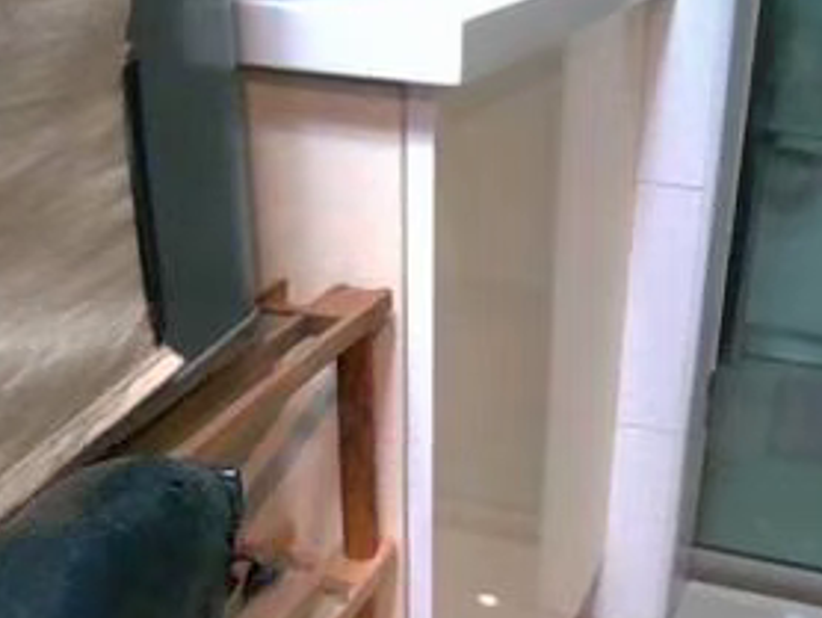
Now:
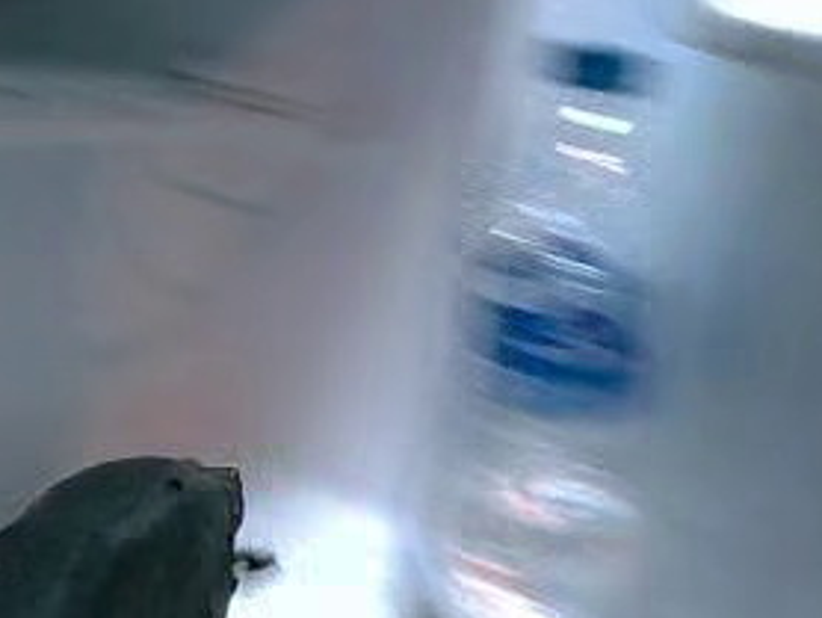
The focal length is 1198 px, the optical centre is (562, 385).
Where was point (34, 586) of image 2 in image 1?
on the gripper
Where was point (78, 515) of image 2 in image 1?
on the gripper
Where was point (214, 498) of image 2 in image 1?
on the gripper
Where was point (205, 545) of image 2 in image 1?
on the gripper
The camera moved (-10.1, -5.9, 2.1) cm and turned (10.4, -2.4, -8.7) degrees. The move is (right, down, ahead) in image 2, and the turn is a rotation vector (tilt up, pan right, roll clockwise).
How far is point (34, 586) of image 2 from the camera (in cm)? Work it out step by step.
In image 1: it moves with the camera, so can't triangulate
Estimated depth ≈ 7.0 cm
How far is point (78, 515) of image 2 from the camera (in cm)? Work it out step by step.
In image 1: it moves with the camera, so can't triangulate
Estimated depth ≈ 7.9 cm
